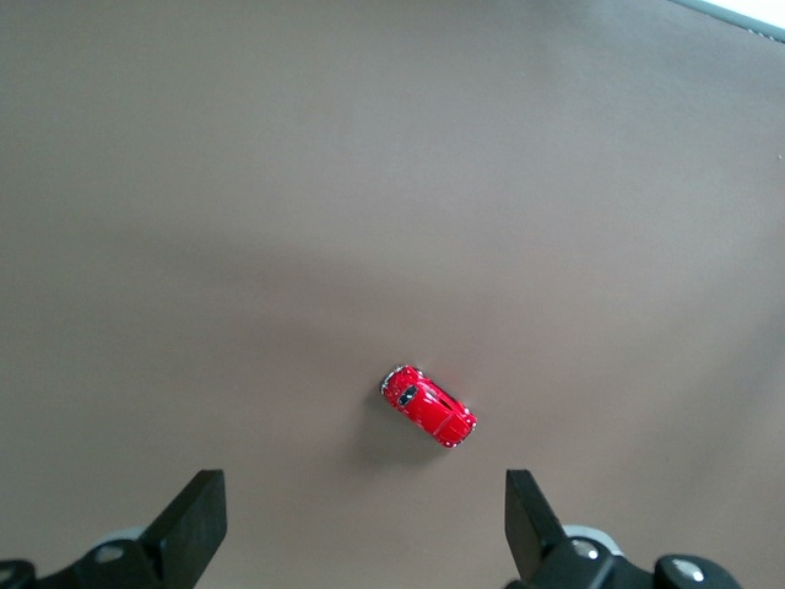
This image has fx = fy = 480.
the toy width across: 4.5 cm.
